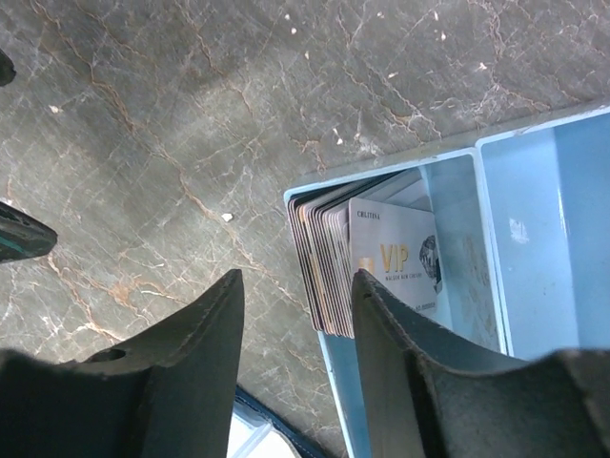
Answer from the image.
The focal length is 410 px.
Along the camera's viewing axis, the credit cards at pixel (357, 258) is 16.1 cm out.
From the lens, the surface at (600, 175) is about 22.2 cm away.
The depth of the surface at (346, 224) is 15.7 cm.
